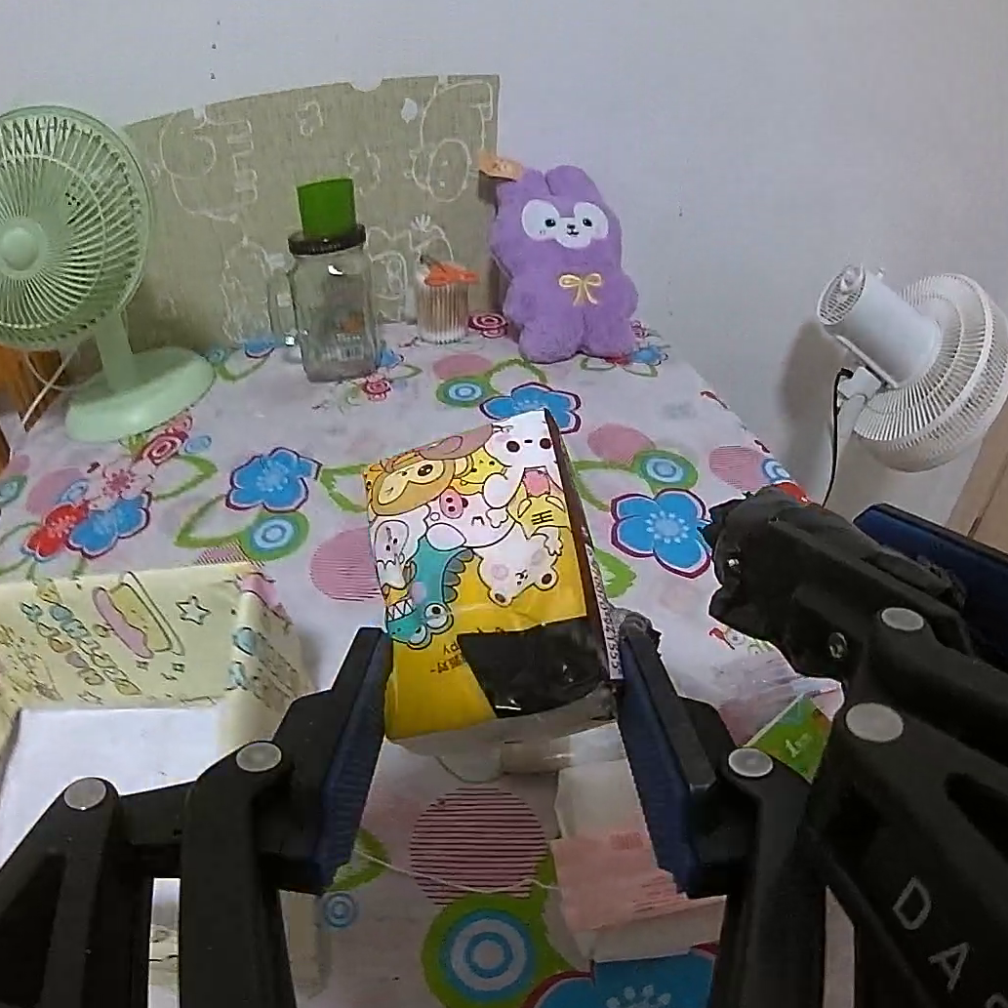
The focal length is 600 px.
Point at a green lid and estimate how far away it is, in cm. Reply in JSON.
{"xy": [327, 211], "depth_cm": 47.3}
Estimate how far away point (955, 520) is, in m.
1.09
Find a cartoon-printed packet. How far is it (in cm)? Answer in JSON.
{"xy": [490, 581], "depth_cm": 12.1}
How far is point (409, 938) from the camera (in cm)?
19.0
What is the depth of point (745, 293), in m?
0.74
